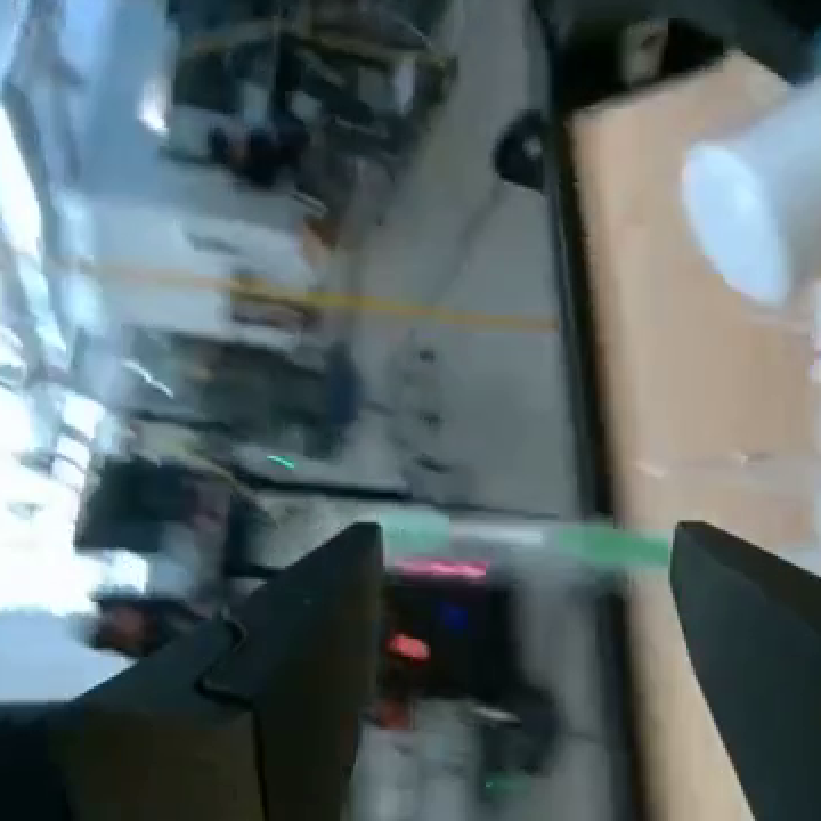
For the white cap seen at (801, 190) to line up with the gripper, a person would need to move it in this view to the left.
The vertical direction in the image that takes the gripper away from the white cap seen at (801, 190) is down.
